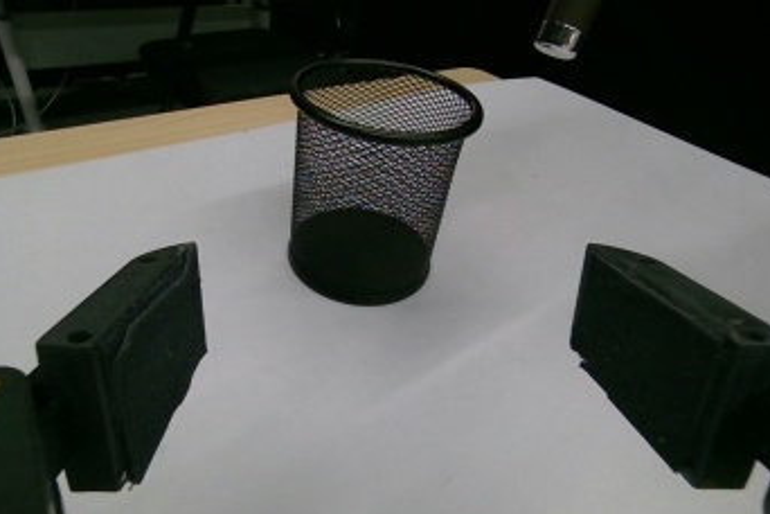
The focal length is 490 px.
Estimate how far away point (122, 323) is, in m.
0.072
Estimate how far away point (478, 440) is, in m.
0.206
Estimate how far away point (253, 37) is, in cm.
124.7
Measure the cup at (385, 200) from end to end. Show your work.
Physical size ≈ 12.7 cm
Edges: (384, 303), (387, 62)
Apparent size = √((387 − 384)² + (303 − 62)²) = 241 px
